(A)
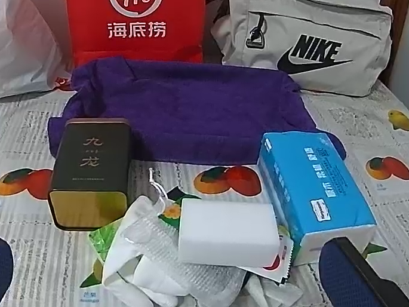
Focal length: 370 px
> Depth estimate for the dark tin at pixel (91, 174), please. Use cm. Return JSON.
{"estimate_cm": 36}
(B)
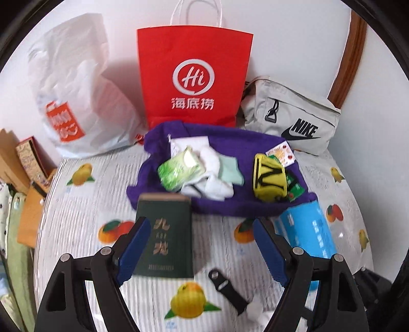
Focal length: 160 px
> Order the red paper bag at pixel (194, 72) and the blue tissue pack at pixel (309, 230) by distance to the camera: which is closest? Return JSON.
{"estimate": "blue tissue pack"}
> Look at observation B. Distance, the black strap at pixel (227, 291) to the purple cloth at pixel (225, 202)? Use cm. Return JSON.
{"estimate_cm": 15}
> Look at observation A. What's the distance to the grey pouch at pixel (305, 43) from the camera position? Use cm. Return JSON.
{"estimate_cm": 59}
